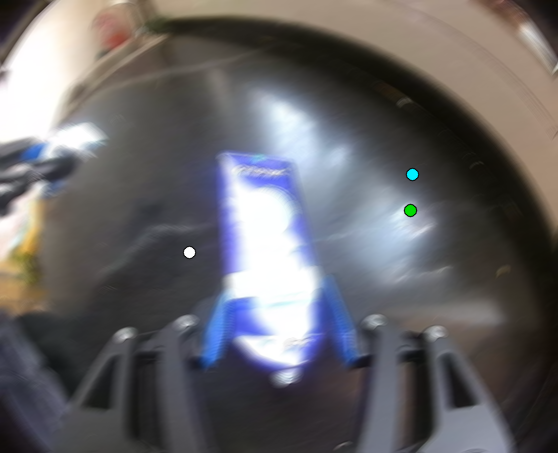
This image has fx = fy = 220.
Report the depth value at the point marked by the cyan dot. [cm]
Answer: about 15 centimetres
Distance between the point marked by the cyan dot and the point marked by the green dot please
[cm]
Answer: about 3 centimetres
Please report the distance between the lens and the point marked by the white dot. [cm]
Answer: about 14 centimetres
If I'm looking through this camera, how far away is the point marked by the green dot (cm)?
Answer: about 14 centimetres
